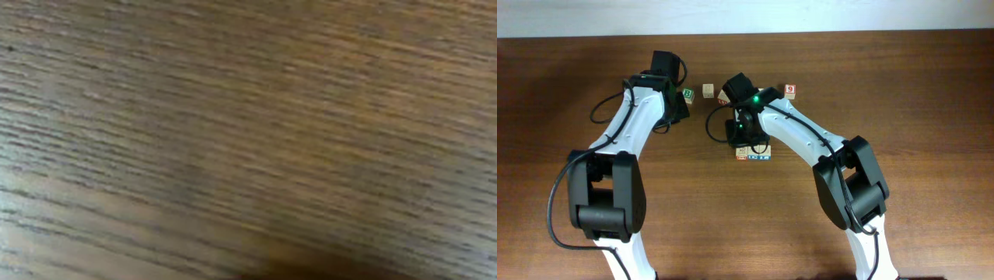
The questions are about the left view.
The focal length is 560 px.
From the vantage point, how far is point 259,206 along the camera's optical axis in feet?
0.389

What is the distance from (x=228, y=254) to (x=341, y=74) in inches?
1.83

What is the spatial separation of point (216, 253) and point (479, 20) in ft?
0.230

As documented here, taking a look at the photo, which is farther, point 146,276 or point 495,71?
point 146,276

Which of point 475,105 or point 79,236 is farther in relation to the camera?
point 79,236

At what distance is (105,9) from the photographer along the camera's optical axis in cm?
11.2

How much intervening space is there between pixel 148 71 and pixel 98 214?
0.118 ft

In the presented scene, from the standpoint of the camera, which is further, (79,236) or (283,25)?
(79,236)

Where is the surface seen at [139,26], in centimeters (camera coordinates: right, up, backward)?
(-2.2, 2.3, -11.2)

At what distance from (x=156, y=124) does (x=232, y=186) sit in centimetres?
2.1

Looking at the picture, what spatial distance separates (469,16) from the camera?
0.333ft

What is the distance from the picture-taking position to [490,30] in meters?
0.101

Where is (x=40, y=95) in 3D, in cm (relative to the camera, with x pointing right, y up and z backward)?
(-4.6, 1.0, -12.0)

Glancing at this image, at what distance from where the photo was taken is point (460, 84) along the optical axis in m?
0.105

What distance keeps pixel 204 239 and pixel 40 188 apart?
0.133 feet

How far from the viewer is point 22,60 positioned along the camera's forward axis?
0.118 meters

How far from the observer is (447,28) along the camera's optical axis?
0.336 ft

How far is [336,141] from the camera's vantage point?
11.2cm

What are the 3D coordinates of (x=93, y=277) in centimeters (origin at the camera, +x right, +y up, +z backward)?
(-3.7, -3.3, -13.1)

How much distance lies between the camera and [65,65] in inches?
4.60

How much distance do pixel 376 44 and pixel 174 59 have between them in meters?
0.039
